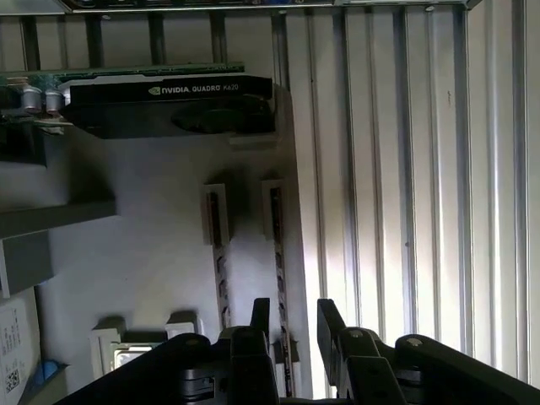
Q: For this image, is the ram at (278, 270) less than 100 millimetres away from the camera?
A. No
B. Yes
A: A. No
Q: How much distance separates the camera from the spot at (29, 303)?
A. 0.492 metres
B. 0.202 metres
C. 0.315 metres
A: B. 0.202 metres
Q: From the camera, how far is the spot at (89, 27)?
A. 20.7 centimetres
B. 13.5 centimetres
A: A. 20.7 centimetres
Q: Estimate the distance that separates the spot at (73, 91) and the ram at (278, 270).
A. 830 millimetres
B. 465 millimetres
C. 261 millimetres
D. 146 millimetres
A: D. 146 millimetres
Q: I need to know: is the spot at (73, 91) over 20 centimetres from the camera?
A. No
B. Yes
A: A. No
